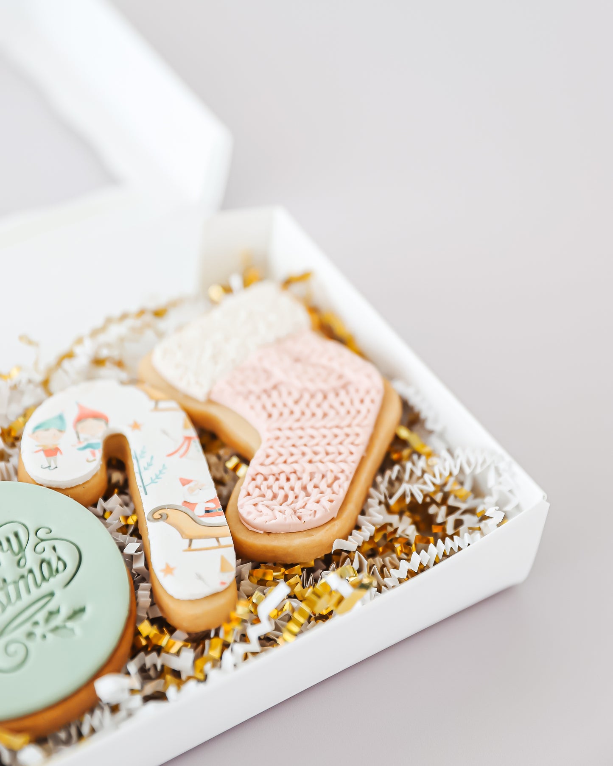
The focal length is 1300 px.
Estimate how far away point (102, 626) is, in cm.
29.2
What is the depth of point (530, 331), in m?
0.426
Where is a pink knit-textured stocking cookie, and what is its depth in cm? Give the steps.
Position in the image: (302, 428)
Edge pixels: (285, 531), (314, 333)
Span in pixels = √((314 − 285)² + (531 − 333)²) = 200 px
Actual span ≈ 5.2 cm
Distance from the camera = focal length × actual span ÷ span in pixels = 1300 × 5.2 ÷ 200 = 33.8 cm
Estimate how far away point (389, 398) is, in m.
0.350
